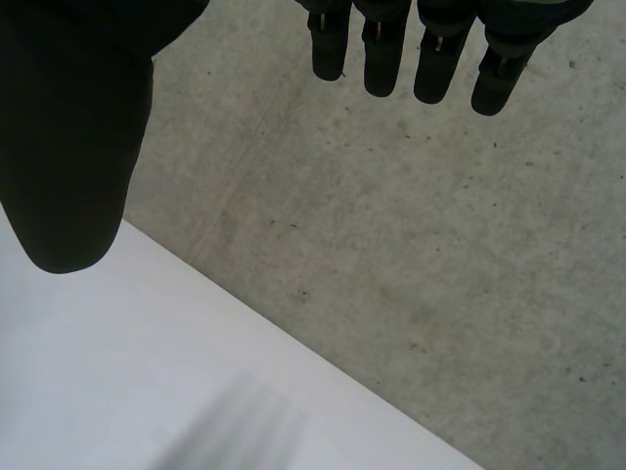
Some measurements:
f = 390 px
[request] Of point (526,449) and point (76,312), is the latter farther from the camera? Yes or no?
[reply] no
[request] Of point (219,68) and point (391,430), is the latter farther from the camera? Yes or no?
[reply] no
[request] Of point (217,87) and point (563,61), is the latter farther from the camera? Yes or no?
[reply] no
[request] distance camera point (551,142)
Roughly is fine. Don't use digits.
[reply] twenty-two inches
